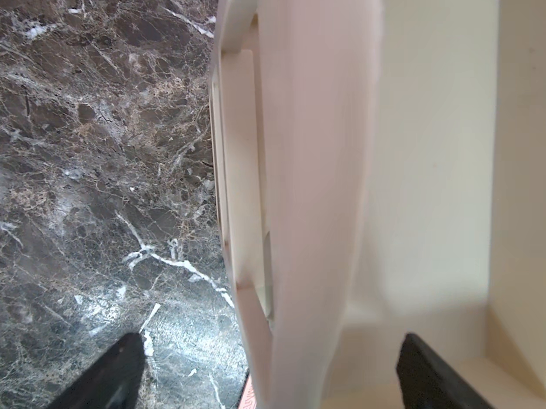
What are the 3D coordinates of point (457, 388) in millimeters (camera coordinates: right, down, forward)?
(44, 41, 74)

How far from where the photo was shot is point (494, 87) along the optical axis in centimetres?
11.3

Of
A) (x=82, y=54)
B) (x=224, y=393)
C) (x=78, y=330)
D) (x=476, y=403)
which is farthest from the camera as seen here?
(x=224, y=393)

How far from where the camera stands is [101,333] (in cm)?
31.0

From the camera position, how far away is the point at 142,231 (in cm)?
30.5

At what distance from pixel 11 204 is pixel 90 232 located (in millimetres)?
73

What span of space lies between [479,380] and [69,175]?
1.113 feet

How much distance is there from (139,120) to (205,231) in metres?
0.127

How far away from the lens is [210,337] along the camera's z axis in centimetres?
33.8

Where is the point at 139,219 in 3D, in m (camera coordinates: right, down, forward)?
(-0.138, 0.013, 0.302)

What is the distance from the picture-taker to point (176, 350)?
1.086ft

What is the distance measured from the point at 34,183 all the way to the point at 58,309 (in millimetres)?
120

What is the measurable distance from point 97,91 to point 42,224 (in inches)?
5.22

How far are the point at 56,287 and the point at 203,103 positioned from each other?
8.94 inches

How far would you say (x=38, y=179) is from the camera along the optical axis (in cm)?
27.6

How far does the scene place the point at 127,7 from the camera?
27.1 cm

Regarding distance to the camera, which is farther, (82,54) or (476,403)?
(82,54)

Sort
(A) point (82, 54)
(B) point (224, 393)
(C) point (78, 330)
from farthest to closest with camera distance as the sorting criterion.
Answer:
(B) point (224, 393) → (C) point (78, 330) → (A) point (82, 54)

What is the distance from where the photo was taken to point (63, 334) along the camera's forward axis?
302mm

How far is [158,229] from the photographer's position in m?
0.308

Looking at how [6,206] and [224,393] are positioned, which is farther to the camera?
[224,393]

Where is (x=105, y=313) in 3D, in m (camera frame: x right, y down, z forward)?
(-0.174, 0.104, 0.308)
